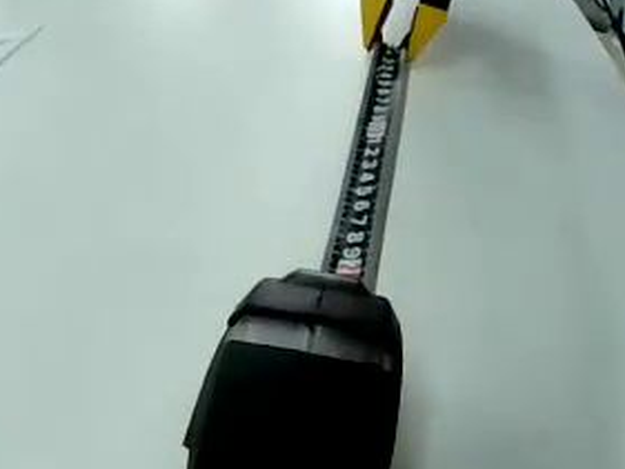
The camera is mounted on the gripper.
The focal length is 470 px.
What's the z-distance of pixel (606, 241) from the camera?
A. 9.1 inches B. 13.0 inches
A.
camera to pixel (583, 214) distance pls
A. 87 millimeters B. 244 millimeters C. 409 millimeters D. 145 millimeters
B.
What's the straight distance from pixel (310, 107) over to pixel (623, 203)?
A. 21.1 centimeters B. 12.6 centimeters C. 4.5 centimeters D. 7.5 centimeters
A.
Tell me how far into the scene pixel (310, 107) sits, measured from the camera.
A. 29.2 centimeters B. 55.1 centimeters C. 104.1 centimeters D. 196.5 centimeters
A.
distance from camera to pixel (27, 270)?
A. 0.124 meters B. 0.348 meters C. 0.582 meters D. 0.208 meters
D.
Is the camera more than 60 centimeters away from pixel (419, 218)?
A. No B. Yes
A.
